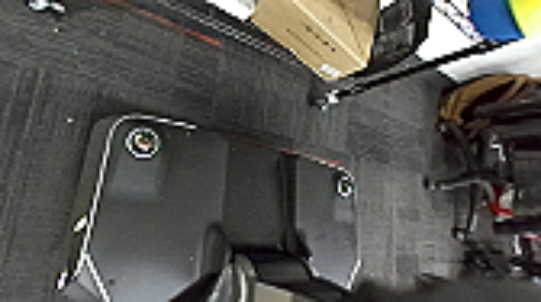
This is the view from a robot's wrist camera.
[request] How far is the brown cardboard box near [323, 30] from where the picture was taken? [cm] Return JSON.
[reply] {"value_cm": 72.2}
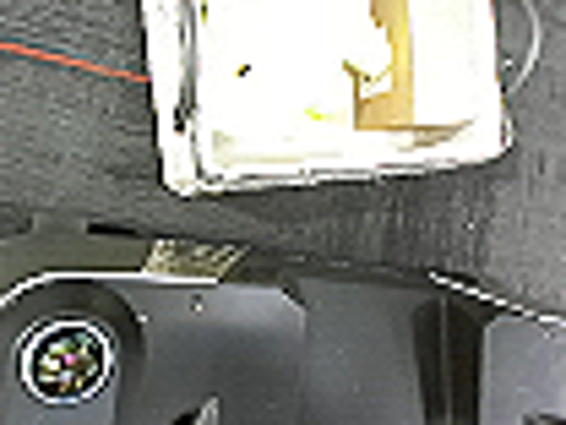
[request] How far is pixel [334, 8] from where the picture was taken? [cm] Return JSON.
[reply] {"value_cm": 48.7}
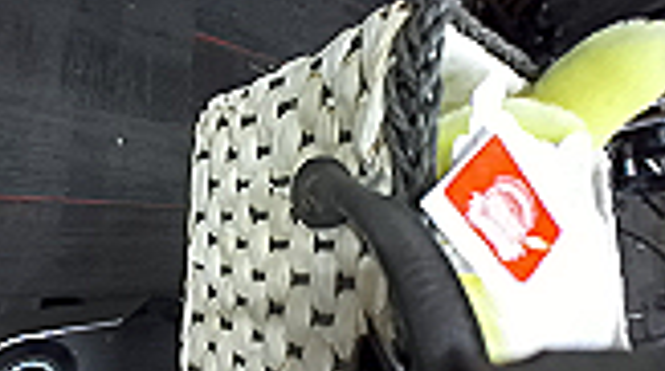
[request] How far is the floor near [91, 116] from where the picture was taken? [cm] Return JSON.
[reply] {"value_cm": 75.1}
